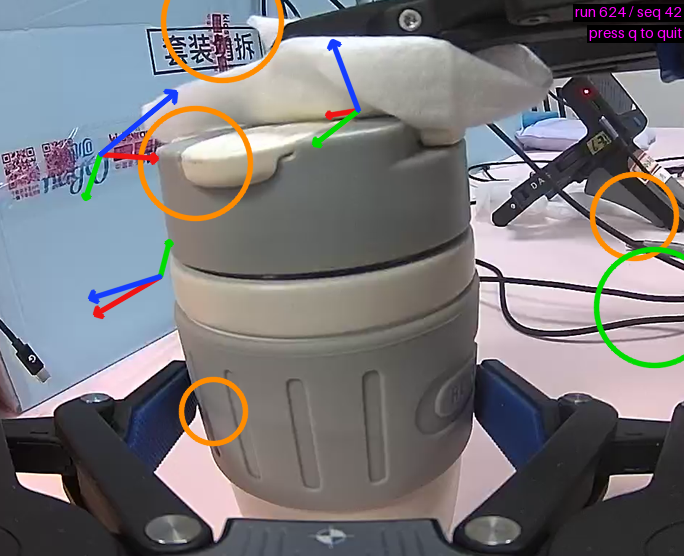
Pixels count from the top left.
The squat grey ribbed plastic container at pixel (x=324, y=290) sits 95 mm from the camera.
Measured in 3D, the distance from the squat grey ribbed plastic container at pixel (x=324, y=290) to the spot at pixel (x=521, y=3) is 66 mm.
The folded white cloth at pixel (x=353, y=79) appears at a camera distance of 86 mm.
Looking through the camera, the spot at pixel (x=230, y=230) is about 94 mm away.
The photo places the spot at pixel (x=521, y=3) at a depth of 90 mm.
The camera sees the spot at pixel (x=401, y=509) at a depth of 115 mm.
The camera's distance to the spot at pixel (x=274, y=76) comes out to 89 mm.
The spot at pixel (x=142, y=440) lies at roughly 103 mm from the camera.
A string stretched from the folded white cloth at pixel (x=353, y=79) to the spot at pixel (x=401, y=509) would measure 91 mm.
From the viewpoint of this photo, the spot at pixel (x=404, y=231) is 95 mm away.
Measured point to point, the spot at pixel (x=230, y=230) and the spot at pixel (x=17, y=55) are 299 mm apart.
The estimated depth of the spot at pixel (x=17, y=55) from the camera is 284 mm.
